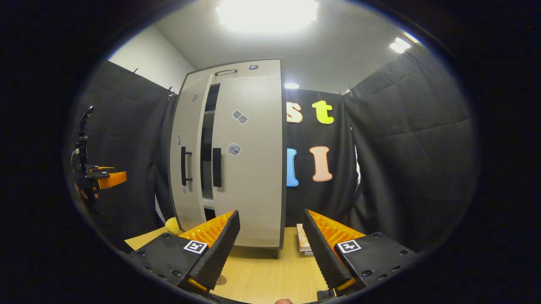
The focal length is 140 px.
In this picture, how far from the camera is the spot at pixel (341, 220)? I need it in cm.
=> 87.7
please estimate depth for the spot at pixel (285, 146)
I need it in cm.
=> 43.8
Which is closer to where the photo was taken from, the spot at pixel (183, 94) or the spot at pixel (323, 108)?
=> spot at pixel (183, 94)
